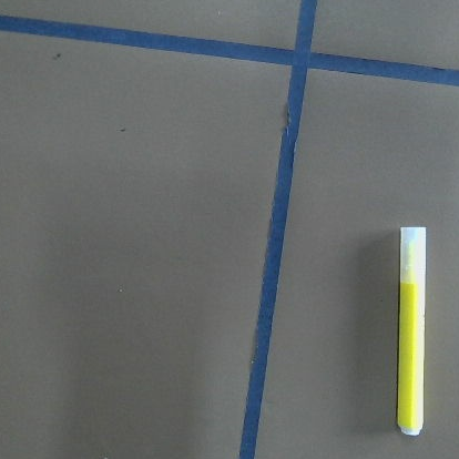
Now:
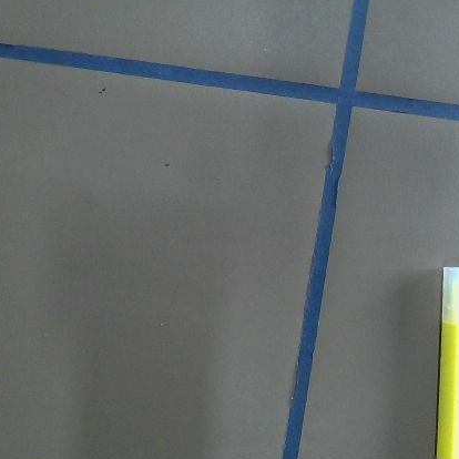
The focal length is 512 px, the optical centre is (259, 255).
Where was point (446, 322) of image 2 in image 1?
[404, 282]
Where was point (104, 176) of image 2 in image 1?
[60, 143]
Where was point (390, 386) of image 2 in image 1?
[350, 348]
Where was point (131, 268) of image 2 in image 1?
[89, 235]
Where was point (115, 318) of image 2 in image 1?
[74, 285]
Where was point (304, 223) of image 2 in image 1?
[261, 186]
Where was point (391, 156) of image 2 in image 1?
[348, 118]
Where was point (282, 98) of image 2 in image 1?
[237, 60]
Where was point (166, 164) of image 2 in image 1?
[122, 129]
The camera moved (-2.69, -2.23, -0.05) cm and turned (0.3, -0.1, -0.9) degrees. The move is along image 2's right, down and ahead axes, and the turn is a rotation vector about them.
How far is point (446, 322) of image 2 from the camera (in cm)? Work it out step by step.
Same point in image 1: (404, 282)
Lens distortion: small
With the camera's turn undone = (404, 282) rotated by (-0.3, 0.1, 0.9) degrees = (405, 287)
Disparity in x = 405 - 446 = -41 px
Pixels from centre = 405 - 259 = 146 px
Depth = (focal length * move right - pixels from centre * move ahead) / disparity = (512 * (-2.69) - 146 * (-0.05)) / (-41) = (-1377.28 - (-7.3)) / (-41) = -1369.98 / (-41) = 33.4 cm
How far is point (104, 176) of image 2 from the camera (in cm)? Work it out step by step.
Same point in image 1: (60, 143)
Lens distortion: small
With the camera's turn undone = (60, 143) rotated by (-0.3, 0.1, 0.9) degrees = (63, 143)
Disparity in x = 63 - 104 = -41 px
Pixels from centre = 63 - 259 = -196 px
Depth = (focal length * move right - pixels from centre * move ahead) / disparity = (512 * (-2.69) - (-196) * (-0.05)) / (-41) = (-1377.28 - 9.8) / (-41) = -1387.08 / (-41) = 33.8 cm
